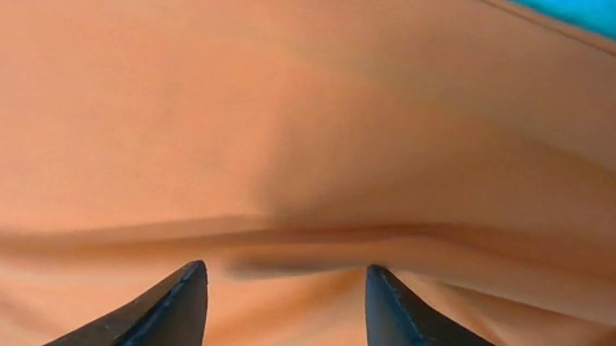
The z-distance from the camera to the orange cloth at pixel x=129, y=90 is 164 mm.
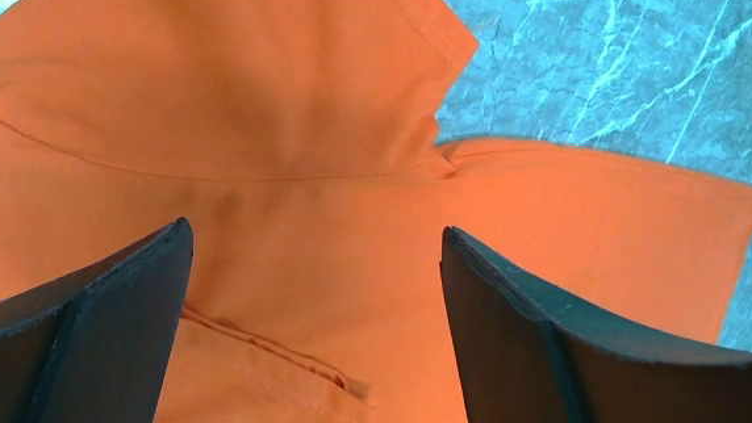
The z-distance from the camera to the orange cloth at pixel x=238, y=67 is 223 mm.
